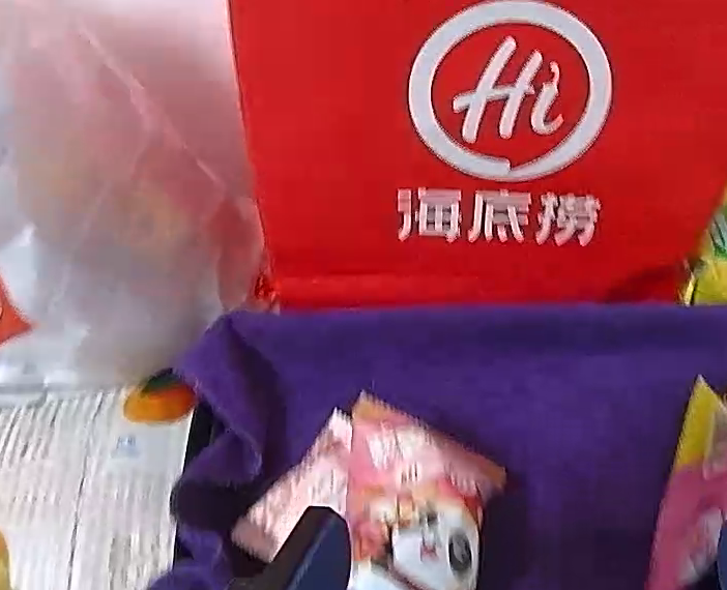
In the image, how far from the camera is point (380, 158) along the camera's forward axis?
0.28m

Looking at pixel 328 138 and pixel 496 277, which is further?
pixel 496 277

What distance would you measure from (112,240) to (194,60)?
0.14 metres

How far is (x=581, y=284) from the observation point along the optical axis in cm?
31.5

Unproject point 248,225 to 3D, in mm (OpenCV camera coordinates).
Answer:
(-70, -41, 375)

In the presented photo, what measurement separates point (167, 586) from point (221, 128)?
0.878 ft

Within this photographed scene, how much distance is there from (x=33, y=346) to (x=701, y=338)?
356mm

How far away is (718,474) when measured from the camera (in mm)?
223

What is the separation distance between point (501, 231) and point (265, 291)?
150 millimetres

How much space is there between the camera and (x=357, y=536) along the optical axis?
227 mm

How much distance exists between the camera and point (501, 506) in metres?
0.28

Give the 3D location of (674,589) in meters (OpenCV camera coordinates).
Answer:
(0.116, 0.115, 0.205)

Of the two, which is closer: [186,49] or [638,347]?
[638,347]

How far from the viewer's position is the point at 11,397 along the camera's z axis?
334 millimetres

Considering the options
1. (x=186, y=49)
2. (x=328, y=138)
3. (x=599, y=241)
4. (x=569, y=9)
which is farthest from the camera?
(x=186, y=49)

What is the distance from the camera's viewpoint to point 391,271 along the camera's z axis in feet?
1.06

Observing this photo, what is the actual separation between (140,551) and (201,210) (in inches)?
6.77

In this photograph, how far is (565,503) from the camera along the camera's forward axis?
27.4cm

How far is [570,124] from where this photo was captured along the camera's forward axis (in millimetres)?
254

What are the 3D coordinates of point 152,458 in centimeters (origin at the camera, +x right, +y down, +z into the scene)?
(-11.3, 8.0, 31.2)

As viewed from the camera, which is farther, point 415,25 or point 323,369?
point 323,369

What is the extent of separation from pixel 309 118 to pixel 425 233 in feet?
0.27

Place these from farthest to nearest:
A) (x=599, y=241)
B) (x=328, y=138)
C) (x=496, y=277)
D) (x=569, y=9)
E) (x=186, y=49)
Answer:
(x=186, y=49) → (x=496, y=277) → (x=599, y=241) → (x=328, y=138) → (x=569, y=9)
